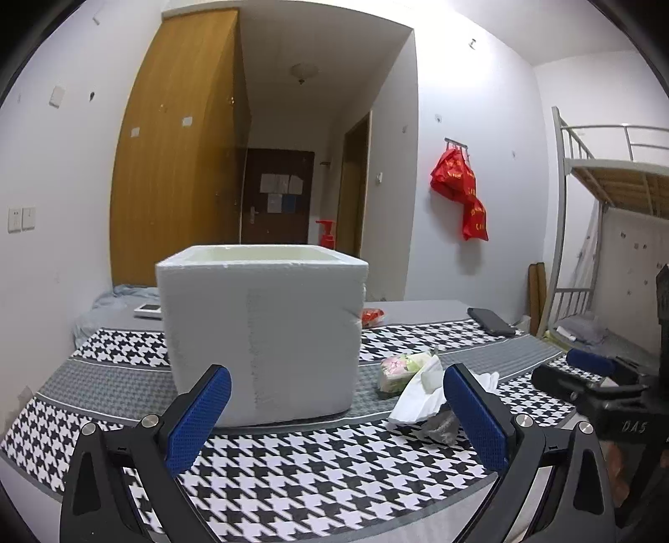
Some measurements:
depth of the houndstooth tablecloth at pixel [318, 472]
=> 179 mm
Which one is deeper in the image, the remote at pixel [149, 310] or the white foam box at pixel [264, 330]?
=> The remote
Depth estimate for pixel [423, 487], please.
=> 161 mm
